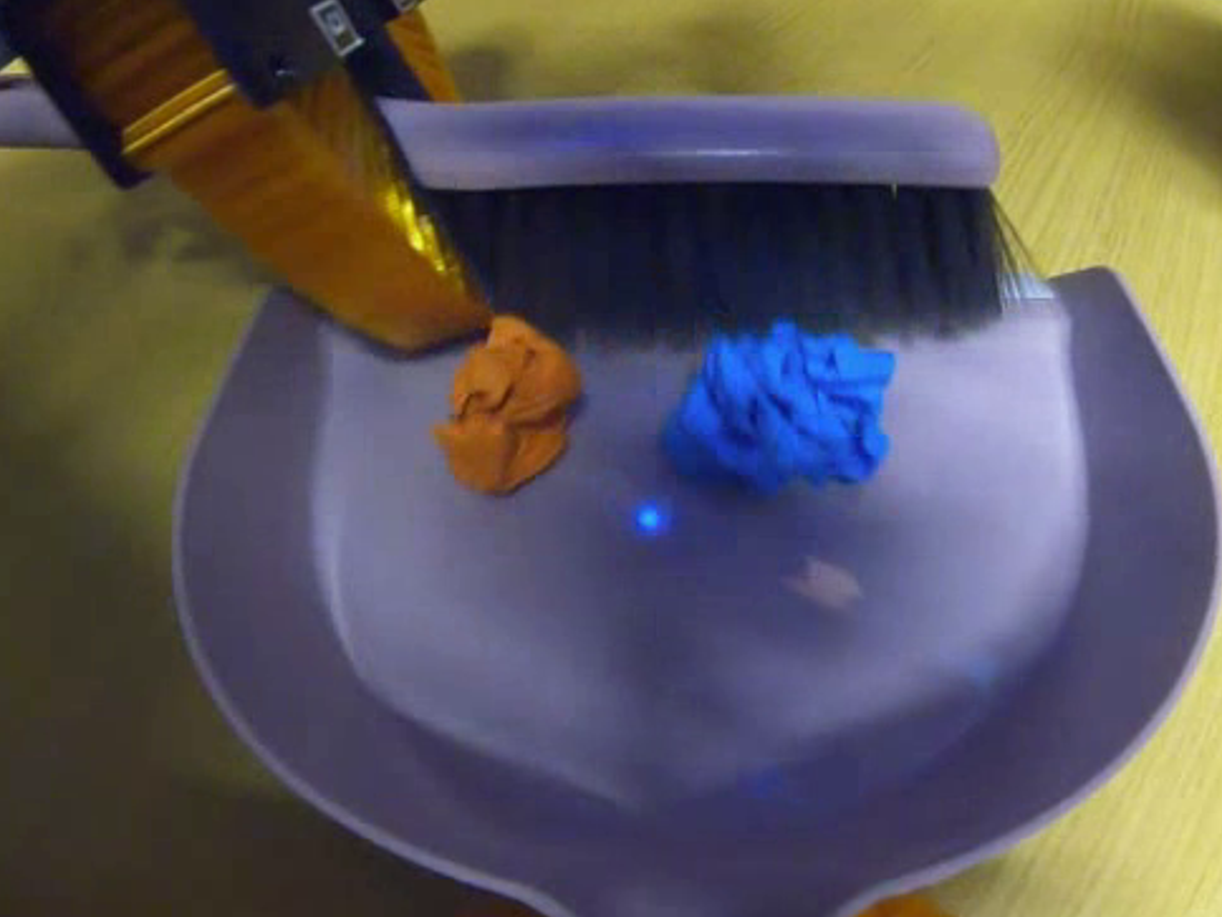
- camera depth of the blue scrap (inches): 6
